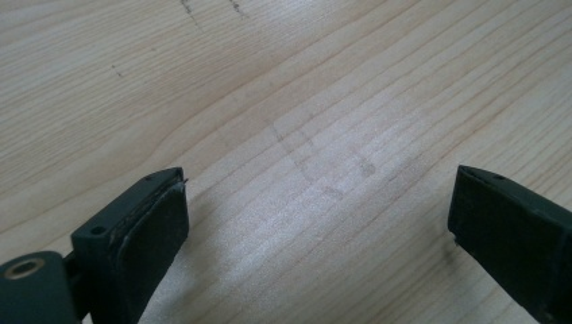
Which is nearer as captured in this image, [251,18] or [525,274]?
[525,274]

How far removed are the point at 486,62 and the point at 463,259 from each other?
0.09m

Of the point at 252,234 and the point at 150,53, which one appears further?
the point at 150,53

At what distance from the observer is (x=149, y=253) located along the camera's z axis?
70 mm

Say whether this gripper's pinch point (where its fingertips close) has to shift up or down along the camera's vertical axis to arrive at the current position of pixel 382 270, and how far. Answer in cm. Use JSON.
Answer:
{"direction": "down", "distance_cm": 3.0}

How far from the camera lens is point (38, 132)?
0.12 meters

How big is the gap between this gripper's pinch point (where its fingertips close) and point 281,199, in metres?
0.01

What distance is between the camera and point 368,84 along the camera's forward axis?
0.13 metres

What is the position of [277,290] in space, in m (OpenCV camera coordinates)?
(-0.002, 0.043, 0.097)

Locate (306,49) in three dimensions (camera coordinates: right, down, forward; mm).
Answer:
(10, -51, 134)

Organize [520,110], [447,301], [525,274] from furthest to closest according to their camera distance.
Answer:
1. [520,110]
2. [447,301]
3. [525,274]

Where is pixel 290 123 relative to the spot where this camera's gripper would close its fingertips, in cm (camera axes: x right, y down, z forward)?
(-0.8, -2.2, 0.7)

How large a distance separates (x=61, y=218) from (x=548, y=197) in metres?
0.18

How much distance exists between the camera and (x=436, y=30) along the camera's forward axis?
0.447 feet

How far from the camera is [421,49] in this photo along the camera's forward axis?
132mm

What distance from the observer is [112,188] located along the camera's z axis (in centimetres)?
11.1

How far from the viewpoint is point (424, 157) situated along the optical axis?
11.3 cm

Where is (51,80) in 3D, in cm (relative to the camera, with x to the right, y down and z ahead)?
(-10.5, -3.6, 13.0)

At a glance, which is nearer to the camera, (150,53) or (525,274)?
(525,274)

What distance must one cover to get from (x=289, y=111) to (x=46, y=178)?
0.325 ft

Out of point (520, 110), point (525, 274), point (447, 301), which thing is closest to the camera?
point (525, 274)

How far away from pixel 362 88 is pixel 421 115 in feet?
0.09

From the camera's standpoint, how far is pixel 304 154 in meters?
0.11

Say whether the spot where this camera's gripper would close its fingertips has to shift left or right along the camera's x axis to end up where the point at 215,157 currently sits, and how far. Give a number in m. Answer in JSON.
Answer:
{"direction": "left", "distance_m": 0.038}

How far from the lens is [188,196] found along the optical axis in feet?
0.36

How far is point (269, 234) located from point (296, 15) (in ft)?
0.34
